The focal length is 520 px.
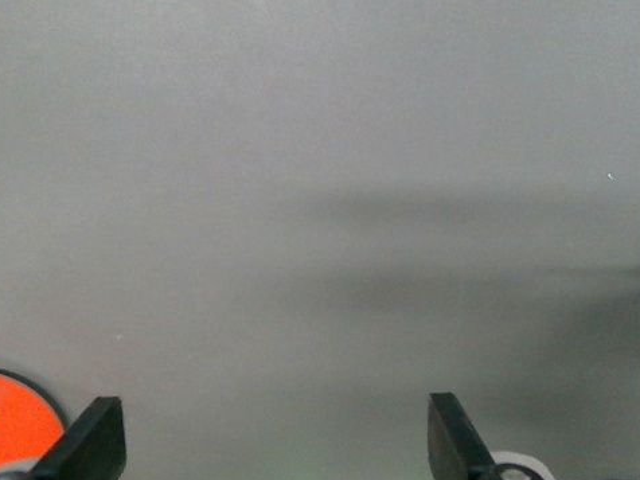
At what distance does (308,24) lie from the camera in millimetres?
481

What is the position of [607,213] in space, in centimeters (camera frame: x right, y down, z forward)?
(29.6, -2.8, 54.0)

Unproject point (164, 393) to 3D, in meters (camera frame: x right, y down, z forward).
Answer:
(-0.182, 0.179, 0.607)

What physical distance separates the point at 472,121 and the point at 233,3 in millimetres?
254

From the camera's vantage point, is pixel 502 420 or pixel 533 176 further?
pixel 502 420

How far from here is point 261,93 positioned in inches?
19.71

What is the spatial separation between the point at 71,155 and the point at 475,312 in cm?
45.5

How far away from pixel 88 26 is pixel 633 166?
0.55 meters

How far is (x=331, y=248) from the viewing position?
1.807 ft

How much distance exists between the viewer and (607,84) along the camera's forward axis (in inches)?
19.64

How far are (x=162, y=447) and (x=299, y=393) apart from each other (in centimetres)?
18.5

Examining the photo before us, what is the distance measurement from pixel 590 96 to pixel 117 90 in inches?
18.05

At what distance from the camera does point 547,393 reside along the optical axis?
0.61m

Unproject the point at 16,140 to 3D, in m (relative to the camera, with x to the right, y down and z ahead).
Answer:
(-0.305, -0.100, 0.514)

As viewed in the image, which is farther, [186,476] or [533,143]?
[186,476]

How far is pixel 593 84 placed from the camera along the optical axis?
49.9cm

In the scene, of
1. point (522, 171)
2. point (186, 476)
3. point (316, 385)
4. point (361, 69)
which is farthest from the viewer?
point (186, 476)

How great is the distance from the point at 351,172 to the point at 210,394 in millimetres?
306

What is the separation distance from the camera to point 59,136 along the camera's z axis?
51.3 cm

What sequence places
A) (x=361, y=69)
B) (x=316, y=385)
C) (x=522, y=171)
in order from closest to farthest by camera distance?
(x=361, y=69) < (x=522, y=171) < (x=316, y=385)

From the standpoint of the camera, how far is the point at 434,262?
556mm

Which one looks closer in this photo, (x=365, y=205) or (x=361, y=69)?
(x=361, y=69)

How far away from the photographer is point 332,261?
55.6cm
